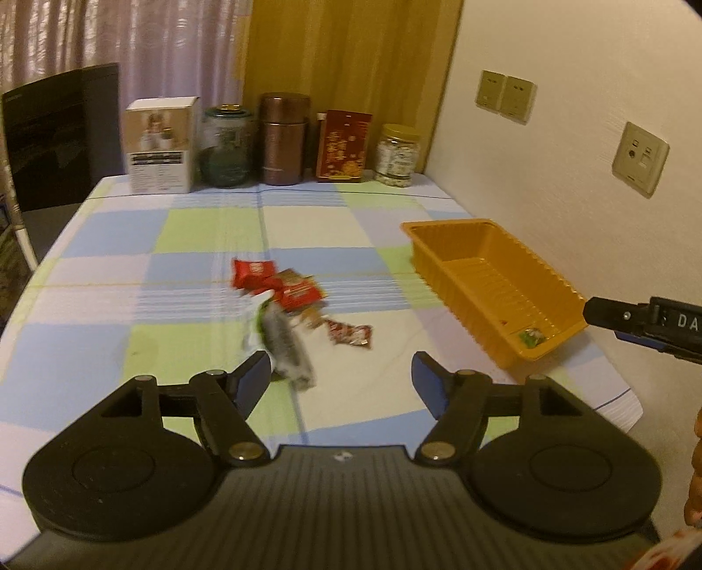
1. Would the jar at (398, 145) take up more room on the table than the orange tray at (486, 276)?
no
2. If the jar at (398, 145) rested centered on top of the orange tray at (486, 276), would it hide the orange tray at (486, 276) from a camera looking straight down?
no
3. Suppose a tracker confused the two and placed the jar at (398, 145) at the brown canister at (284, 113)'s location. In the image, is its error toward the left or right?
left
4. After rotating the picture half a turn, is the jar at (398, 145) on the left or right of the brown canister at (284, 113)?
left
